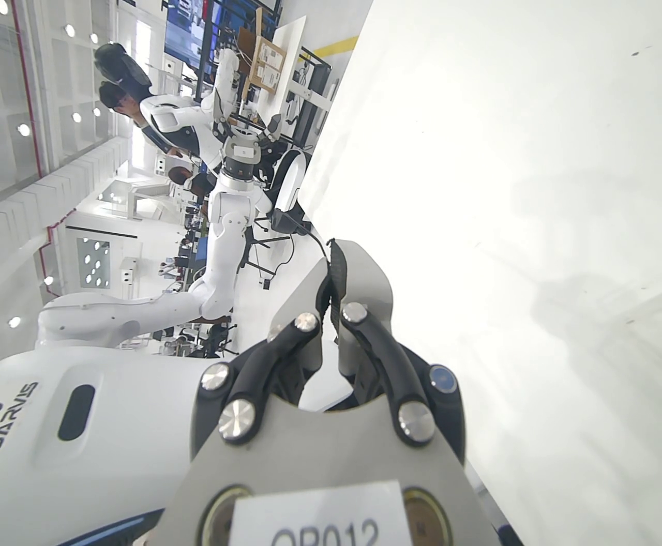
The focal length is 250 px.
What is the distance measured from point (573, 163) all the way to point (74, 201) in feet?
19.920

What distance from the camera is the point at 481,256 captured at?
0.851 feet

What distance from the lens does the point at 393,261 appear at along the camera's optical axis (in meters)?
0.365

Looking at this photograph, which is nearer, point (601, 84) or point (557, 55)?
point (601, 84)

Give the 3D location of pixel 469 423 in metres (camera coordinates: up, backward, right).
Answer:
(-0.170, -0.242, 0.141)

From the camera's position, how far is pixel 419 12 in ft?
1.289

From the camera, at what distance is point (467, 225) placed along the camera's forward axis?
0.278 m

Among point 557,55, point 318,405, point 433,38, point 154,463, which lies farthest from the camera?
point 318,405

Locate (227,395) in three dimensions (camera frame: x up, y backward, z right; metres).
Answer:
(-0.040, -0.067, -0.031)

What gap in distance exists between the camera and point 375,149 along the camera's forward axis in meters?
0.441

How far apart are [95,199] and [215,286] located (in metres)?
5.626

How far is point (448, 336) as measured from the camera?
0.906 ft

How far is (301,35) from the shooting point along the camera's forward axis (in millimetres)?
1169

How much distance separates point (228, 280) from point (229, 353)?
4051 mm

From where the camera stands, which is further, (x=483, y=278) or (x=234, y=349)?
(x=234, y=349)

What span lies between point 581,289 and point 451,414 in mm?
214

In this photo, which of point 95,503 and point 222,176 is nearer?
point 95,503

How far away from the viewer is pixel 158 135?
1.447 m

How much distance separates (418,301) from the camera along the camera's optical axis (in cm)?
31.8

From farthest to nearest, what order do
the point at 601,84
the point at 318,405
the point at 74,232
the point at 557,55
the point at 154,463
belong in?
the point at 74,232 → the point at 318,405 → the point at 154,463 → the point at 557,55 → the point at 601,84

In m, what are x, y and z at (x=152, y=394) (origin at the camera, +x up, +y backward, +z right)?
(-0.204, -0.350, -0.278)

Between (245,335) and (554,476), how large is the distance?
3.908m

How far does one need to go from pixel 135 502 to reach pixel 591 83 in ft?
2.082
